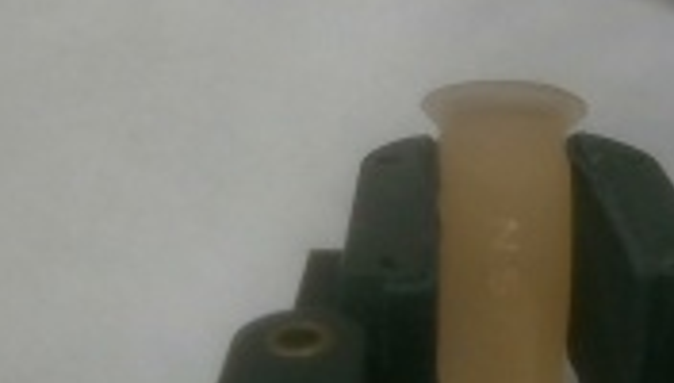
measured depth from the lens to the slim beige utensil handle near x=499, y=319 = 8.3 cm.
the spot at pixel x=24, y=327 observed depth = 15.0 cm.
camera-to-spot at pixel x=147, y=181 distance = 15.3 cm.
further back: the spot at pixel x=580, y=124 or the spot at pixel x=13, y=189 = The spot at pixel x=13, y=189.
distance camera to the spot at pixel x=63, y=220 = 15.4 cm.
